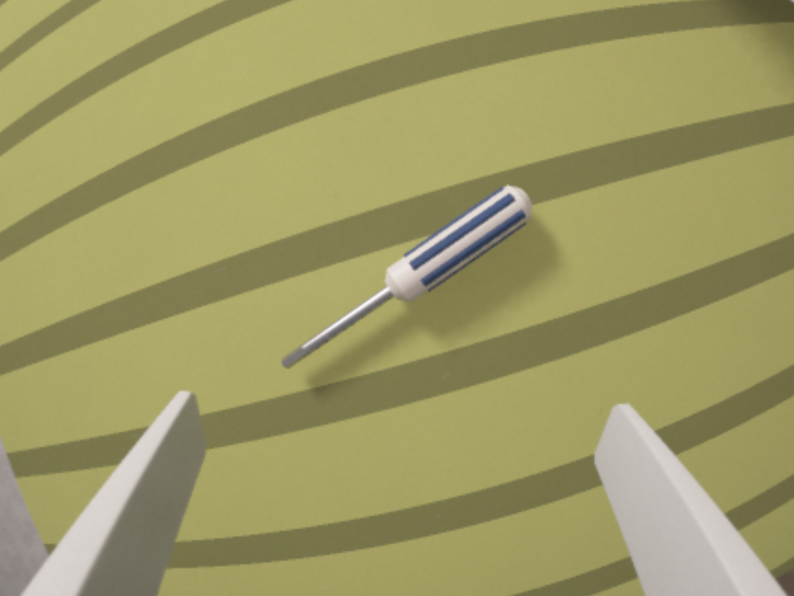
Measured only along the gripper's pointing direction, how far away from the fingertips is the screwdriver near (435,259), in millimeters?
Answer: 69 mm.
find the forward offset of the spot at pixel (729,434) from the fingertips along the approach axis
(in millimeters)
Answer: Estimated 43 mm.
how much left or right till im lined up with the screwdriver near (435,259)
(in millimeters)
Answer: Maybe 11 mm right.
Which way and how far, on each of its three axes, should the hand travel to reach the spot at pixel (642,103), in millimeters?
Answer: To get to the spot at pixel (642,103): 95 mm right, 65 mm up and 99 mm forward.
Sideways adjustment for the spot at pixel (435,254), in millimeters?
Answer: Just about 11 mm right.
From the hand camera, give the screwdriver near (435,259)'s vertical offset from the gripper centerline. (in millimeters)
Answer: 10 mm up.
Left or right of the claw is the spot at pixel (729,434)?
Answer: Right!
